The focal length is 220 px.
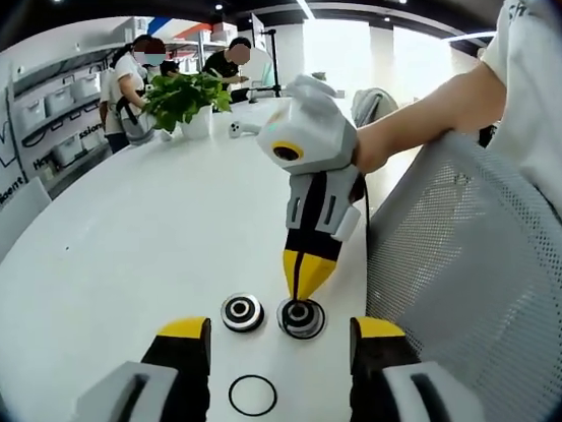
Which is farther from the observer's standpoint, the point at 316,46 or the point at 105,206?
the point at 316,46

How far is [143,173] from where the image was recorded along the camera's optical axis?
1.857 feet

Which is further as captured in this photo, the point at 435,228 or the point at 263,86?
the point at 263,86

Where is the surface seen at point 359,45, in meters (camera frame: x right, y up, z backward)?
(1.869, 4.136, -3.868)

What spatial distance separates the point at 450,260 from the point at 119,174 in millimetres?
892

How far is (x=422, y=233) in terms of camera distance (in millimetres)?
221

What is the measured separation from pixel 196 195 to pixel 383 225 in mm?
354

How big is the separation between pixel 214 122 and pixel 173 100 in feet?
1.276

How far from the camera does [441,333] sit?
5.50 inches

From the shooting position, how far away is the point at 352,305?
210 mm

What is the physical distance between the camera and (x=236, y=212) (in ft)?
1.190

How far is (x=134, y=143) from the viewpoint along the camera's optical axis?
35.34 inches

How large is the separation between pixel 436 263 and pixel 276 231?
0.222 meters

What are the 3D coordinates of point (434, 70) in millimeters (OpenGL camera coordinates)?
(3796, 3632, -3481)

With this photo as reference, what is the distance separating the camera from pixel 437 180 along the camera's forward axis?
211mm

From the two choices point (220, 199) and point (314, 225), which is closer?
point (314, 225)

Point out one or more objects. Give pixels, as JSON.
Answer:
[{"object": "loose ring", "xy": [253, 396]}]

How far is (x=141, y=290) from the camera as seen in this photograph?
233 millimetres
